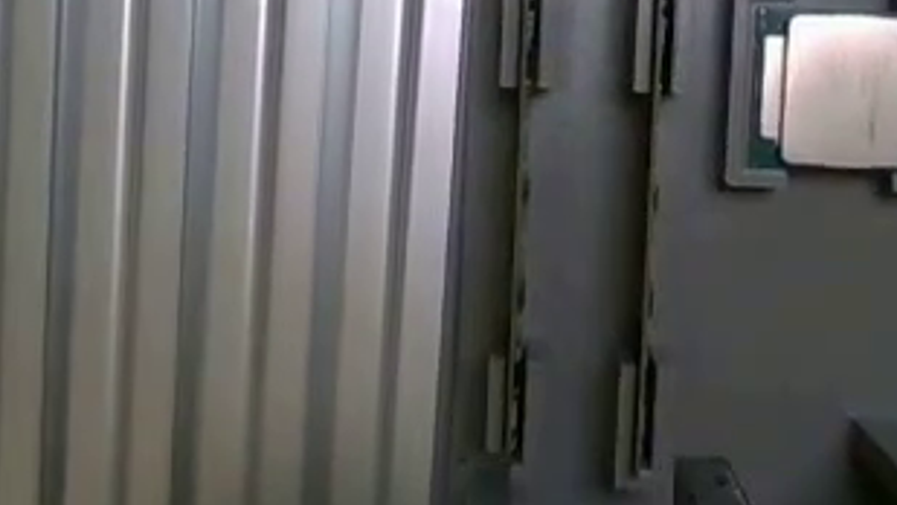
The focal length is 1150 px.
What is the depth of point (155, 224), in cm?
34.0
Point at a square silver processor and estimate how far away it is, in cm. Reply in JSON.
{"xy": [852, 85], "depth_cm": 31.6}
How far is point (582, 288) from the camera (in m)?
0.333
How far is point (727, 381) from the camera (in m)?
0.335
